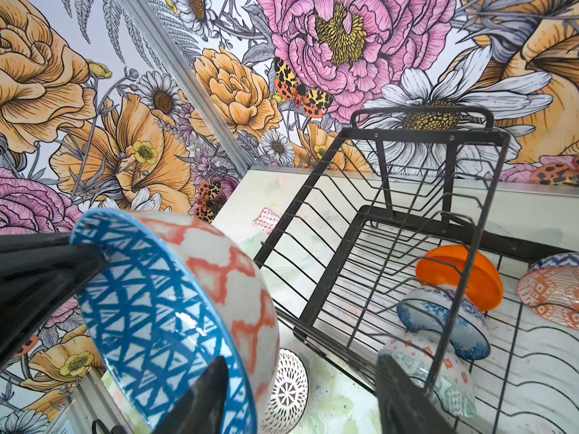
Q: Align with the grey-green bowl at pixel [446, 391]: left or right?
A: Right
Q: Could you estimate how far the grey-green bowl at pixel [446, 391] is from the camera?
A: Around 11.9 inches
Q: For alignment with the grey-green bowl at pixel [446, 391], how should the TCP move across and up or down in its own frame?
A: Right: 7.2 inches, down: 8.5 inches
